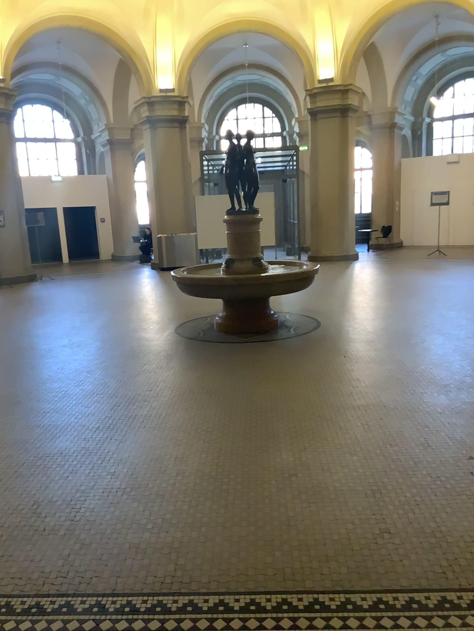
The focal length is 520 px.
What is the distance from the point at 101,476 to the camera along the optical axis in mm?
3119

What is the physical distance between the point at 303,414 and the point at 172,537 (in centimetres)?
168

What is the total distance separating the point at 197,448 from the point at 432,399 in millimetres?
1895

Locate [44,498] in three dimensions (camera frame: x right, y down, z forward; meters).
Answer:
(-1.06, 1.05, 2.90)

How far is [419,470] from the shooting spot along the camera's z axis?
299 cm

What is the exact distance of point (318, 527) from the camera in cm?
252

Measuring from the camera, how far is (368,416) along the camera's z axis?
3.81 meters

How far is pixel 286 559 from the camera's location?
7.56 feet

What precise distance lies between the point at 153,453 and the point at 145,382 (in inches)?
58.3

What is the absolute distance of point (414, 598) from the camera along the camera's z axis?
2043mm

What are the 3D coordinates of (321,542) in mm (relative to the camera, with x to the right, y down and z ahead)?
(390, 1076, 2408)

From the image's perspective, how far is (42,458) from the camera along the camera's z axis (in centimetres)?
338

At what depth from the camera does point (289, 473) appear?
10.0 feet

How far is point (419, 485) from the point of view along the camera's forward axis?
2.84m

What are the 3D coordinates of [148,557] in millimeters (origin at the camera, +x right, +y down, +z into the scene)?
(-395, 1119, 2357)

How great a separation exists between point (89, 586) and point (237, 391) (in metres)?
2.43
